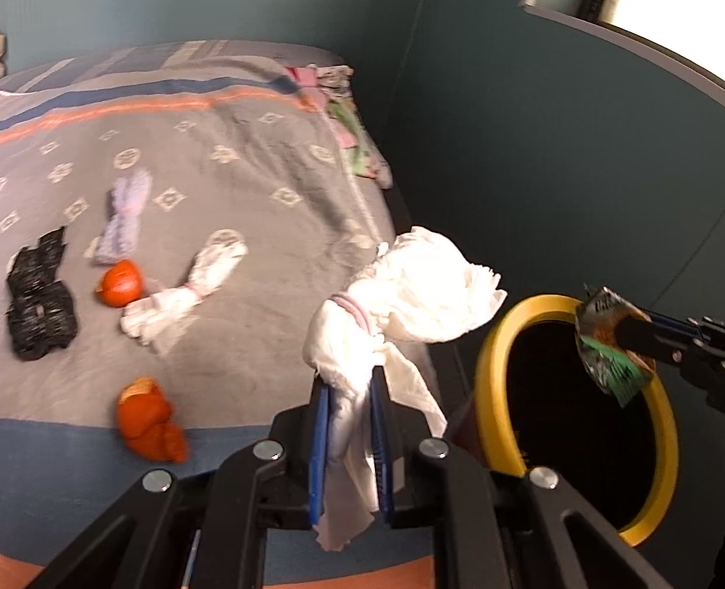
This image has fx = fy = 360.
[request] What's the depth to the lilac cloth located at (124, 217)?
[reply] about 343 mm
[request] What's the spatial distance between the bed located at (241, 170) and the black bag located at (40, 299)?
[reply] about 324 mm
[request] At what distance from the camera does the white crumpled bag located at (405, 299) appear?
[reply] about 135 mm
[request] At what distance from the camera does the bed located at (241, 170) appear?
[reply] about 470 mm
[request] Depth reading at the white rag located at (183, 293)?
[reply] about 309 mm
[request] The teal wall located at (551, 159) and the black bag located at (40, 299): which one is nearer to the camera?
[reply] the black bag
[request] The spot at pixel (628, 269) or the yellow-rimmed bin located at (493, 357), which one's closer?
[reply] the yellow-rimmed bin located at (493, 357)
